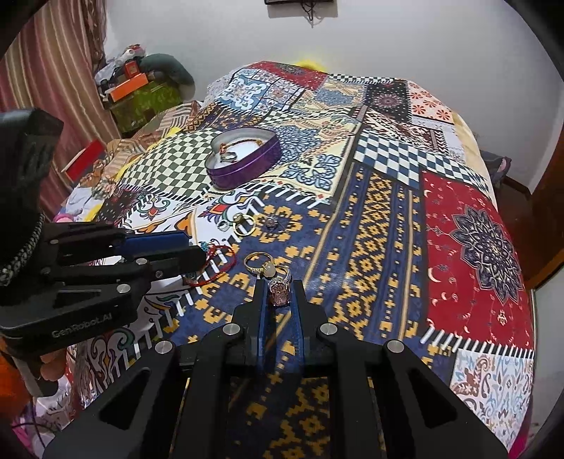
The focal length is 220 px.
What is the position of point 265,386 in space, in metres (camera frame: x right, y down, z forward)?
(-0.004, 0.068, 0.080)

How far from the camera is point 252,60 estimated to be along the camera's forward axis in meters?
1.106

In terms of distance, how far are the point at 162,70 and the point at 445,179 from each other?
5.681ft

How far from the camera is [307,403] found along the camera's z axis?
7.5 centimetres

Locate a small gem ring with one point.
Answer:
(271, 221)

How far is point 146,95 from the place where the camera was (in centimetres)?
109.9

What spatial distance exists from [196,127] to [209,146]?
0.170 m

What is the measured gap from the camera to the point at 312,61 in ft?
3.360

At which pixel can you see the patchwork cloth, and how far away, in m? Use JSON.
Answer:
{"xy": [458, 230], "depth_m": 0.158}

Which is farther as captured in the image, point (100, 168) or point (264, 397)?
point (100, 168)

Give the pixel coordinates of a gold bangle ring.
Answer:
(243,224)

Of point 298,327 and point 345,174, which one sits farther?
point 345,174

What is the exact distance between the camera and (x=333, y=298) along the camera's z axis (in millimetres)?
121

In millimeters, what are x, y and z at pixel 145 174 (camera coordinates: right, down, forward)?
(-232, -106, 330)

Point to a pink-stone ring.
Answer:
(279,291)

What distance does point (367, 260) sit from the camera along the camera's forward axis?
0.459 ft

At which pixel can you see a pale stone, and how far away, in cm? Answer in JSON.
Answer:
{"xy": [269, 270], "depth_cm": 13.6}

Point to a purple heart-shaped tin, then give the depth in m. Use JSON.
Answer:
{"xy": [247, 166], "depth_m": 0.247}

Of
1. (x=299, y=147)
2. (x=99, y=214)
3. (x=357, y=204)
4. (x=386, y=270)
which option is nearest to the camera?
(x=386, y=270)

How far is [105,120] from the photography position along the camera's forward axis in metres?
1.171

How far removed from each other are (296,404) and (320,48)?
148.2cm

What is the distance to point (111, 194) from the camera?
0.361 m

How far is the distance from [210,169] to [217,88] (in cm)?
47.8
